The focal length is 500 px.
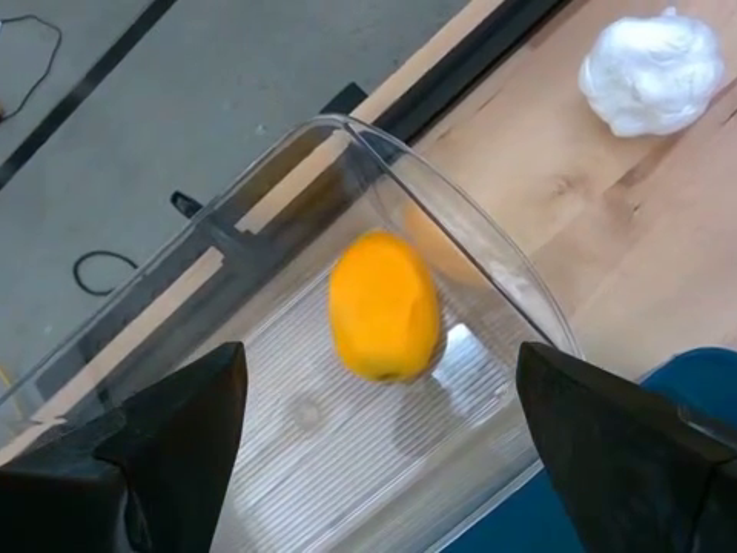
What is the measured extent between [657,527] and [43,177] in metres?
1.833

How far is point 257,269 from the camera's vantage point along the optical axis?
29.8cm

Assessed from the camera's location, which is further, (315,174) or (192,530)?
(315,174)

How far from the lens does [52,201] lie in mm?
1480

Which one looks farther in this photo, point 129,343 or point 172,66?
point 172,66

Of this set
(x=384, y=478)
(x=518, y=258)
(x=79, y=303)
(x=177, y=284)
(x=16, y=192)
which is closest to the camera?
(x=518, y=258)

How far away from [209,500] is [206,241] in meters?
0.223

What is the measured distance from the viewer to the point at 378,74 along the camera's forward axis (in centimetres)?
126.6

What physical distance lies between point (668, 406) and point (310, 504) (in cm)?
23.8

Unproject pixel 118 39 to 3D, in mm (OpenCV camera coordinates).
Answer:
(-804, -764, 1547)

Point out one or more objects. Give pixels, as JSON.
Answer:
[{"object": "clear basket", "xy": [455, 231]}]

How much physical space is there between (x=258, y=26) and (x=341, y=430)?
4.658 feet

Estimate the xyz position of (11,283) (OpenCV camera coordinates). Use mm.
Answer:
(-1107, 21, 1460)

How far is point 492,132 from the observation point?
29.4cm

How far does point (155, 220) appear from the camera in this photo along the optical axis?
1.364m

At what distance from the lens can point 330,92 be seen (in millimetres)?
1301

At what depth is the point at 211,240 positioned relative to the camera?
0.287 m

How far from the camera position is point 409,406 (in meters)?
0.272
